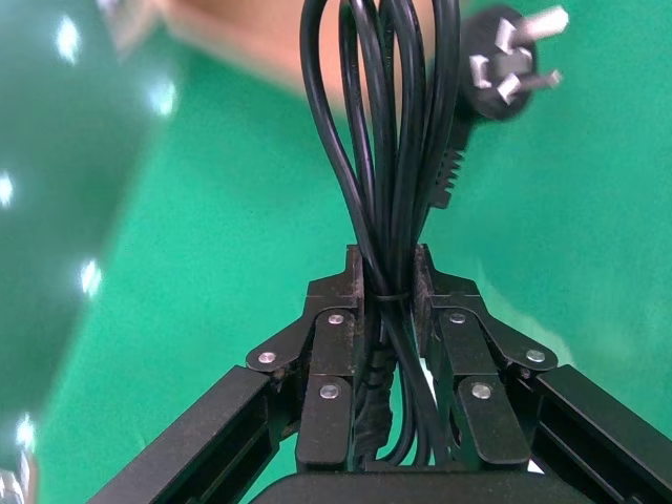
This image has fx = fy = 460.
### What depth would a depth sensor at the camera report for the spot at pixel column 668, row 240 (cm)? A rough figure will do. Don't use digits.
Twenty-two centimetres

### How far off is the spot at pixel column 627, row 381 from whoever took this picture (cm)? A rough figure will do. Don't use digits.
Twenty-three centimetres

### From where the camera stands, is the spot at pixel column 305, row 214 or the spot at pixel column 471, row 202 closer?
The spot at pixel column 471, row 202

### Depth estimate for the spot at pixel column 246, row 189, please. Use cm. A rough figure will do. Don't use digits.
Thirty-two centimetres

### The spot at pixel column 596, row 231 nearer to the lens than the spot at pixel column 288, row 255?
Yes

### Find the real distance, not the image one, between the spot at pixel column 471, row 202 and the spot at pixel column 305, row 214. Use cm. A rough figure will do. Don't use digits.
Eleven centimetres

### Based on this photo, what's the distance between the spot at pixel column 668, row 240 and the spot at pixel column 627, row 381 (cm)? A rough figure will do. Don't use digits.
Seven centimetres

